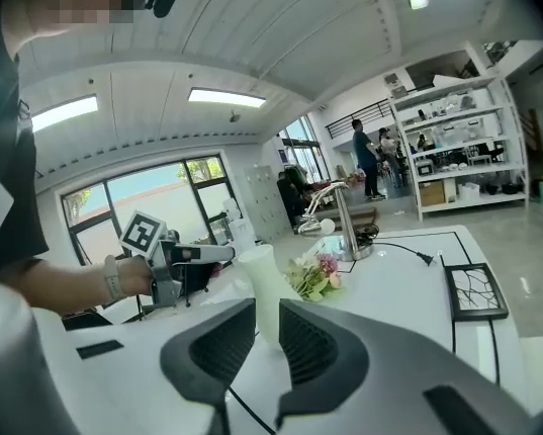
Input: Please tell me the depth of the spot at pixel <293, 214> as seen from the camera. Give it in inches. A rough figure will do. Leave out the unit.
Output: 161
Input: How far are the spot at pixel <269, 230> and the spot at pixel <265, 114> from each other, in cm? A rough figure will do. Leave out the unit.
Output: 270
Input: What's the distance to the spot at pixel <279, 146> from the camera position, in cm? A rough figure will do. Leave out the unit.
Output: 488
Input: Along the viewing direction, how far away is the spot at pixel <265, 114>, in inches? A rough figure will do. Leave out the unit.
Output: 127
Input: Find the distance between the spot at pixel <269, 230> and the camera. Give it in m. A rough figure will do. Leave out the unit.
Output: 3.48
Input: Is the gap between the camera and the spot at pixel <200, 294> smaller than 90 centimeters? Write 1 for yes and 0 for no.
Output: 0
